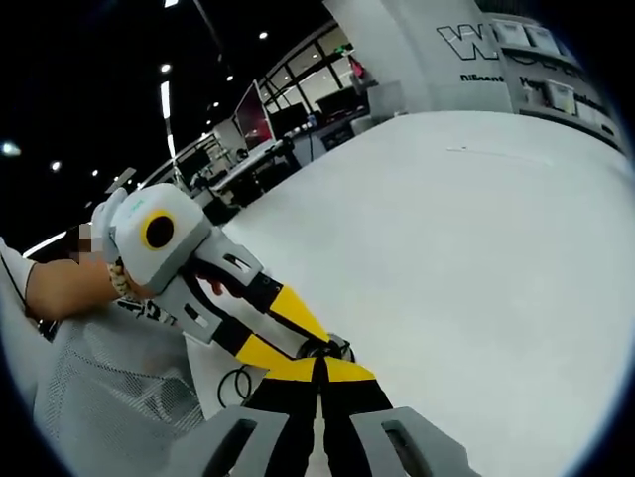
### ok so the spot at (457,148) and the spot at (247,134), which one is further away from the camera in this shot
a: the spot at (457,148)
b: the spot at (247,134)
b

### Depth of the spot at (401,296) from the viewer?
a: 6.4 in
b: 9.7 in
a

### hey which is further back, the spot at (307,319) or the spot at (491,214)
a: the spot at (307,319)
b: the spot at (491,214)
b

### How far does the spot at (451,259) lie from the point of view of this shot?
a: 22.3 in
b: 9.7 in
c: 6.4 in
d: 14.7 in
c

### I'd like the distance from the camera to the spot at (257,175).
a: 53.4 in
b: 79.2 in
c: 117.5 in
c

